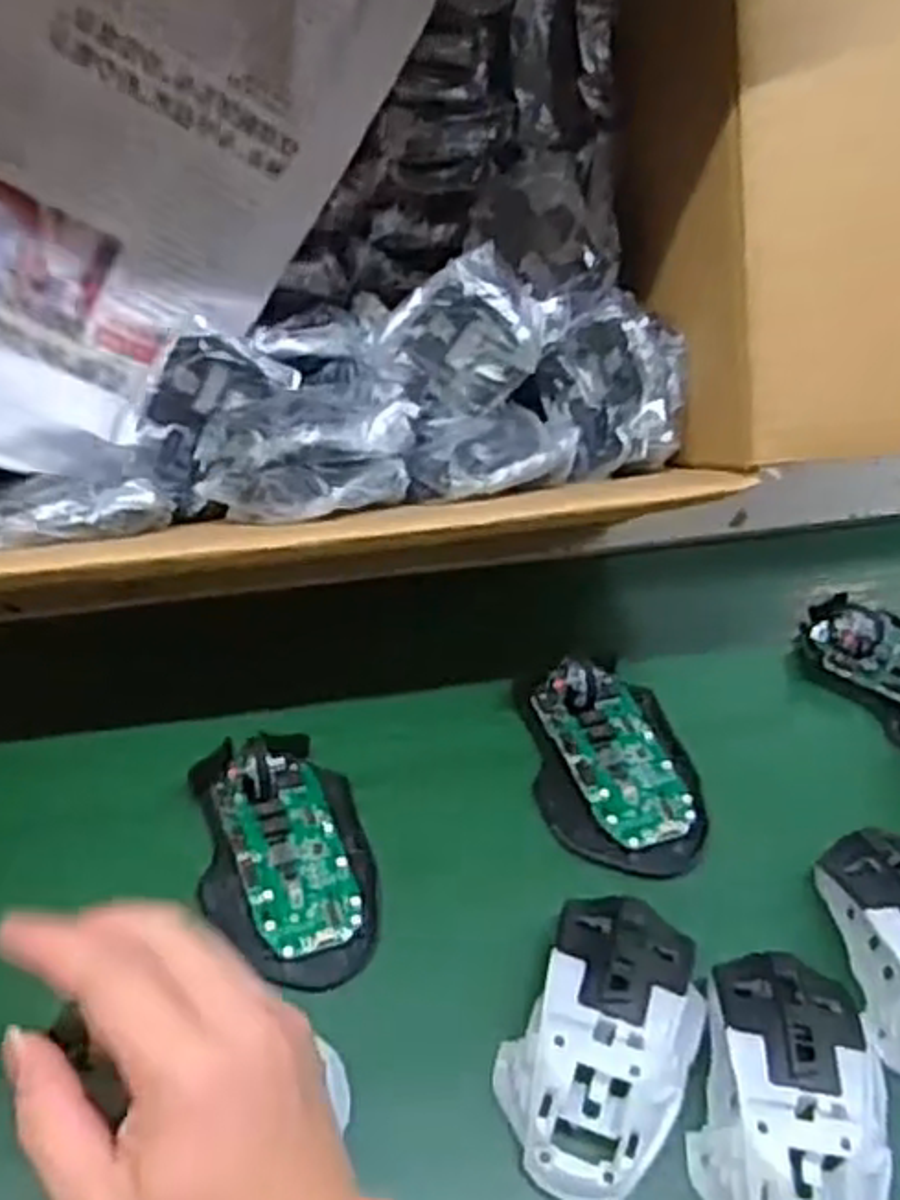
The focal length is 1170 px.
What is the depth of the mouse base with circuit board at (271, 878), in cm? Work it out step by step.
Edge pixels: (286, 733), (286, 989)
True span ≈ 11.0 cm
Span in pixels = 989 - 733 = 256 px
Depth = focal length · true span / span in pixels = 1170 · 11.0 / 256 = 50.3 cm
